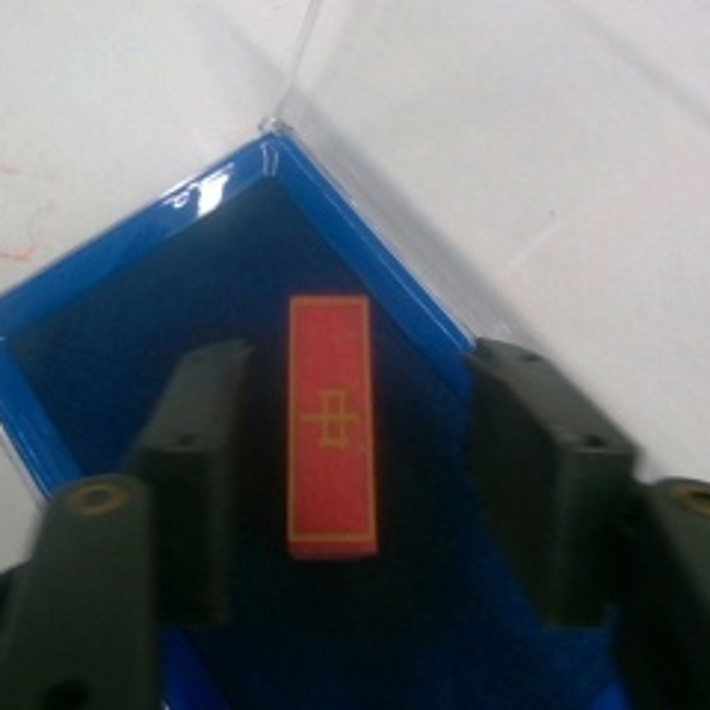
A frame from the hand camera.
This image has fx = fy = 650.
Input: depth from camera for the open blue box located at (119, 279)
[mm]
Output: 132 millimetres
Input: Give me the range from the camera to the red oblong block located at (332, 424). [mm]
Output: 88 millimetres
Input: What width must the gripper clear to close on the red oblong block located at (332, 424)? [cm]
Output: 1.2 centimetres
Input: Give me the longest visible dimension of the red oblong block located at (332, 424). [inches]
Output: 1.6 inches
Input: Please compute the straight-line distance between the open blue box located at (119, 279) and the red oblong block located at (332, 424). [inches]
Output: 2.6 inches
